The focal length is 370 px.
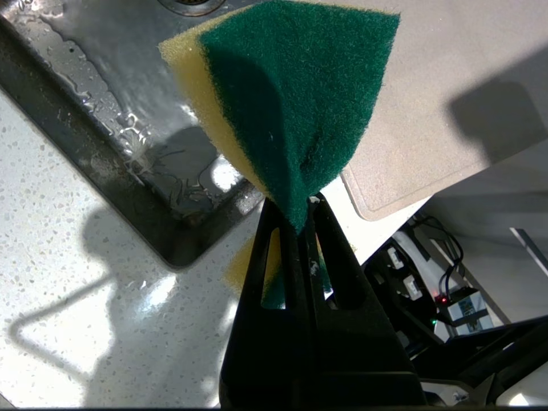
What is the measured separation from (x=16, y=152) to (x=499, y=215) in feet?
2.954

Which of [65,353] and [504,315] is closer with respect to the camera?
[65,353]

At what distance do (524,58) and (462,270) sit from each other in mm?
773

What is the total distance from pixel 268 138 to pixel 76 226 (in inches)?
10.01

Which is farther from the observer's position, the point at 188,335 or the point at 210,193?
the point at 210,193

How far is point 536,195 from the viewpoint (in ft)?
2.305

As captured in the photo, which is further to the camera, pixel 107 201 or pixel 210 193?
pixel 210 193

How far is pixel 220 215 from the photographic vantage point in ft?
1.671

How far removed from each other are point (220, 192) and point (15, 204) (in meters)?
0.269

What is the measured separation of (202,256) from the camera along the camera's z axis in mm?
302

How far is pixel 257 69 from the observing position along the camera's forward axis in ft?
0.257

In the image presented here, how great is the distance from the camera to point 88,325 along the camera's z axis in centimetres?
28.5

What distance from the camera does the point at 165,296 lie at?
0.971ft

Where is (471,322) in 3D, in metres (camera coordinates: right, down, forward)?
(0.493, 0.294, 0.931)

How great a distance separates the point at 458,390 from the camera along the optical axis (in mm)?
426

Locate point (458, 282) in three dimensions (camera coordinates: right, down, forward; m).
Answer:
(0.485, 0.205, 0.985)

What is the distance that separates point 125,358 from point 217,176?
0.921ft

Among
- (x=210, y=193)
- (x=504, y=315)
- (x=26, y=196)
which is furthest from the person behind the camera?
(x=504, y=315)

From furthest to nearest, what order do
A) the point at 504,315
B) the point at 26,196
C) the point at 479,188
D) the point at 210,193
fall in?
the point at 504,315 > the point at 479,188 > the point at 210,193 > the point at 26,196

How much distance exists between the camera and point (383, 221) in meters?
0.328

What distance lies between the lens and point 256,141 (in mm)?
83

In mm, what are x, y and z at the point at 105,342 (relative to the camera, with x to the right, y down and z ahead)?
(-134, 108, 287)

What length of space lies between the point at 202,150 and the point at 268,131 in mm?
447
